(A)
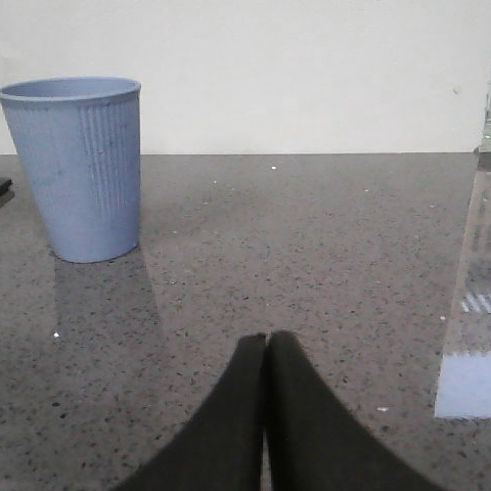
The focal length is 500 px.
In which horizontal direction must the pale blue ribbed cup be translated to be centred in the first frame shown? right
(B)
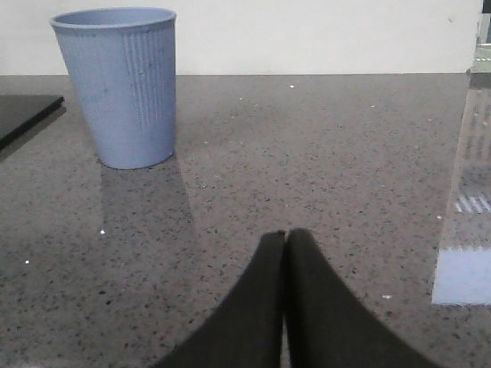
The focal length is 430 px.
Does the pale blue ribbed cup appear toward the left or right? left
